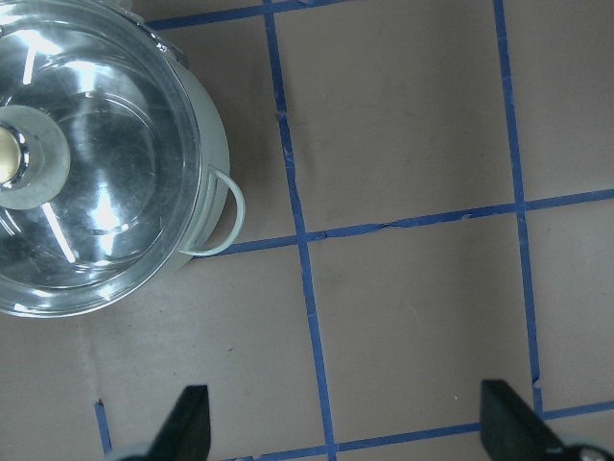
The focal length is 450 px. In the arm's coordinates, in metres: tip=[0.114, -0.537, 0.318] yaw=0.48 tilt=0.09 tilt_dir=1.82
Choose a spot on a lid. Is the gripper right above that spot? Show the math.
Lid: pixel (115, 192)
Going straight down, the gripper lands at: (315, 276)
Error right in the image ≈ -0.189 m
Error up in the image ≈ 0.092 m
Image right, in the arm's axes = (cos(yaw), sin(yaw)) = (cos(0.48), sin(0.48)) = (0.887, 0.462)
Image up, in the arm's axes = (-sin(yaw), cos(yaw)) = (-0.462, 0.887)
Move = error right · image right + error up · image up = -0.189 · (0.887, 0.462) + 0.092 · (-0.462, 0.887) = (-0.210, -0.006) m
Target = tip + move = (0.114, -0.537) + (-0.210, -0.006) = (-0.096, -0.543) m
Distance to move = √((-0.210)² + (-0.006)²) = 0.210 m
Lined up (within 0.02 m)? 0.210 ≥ 0.02, so no
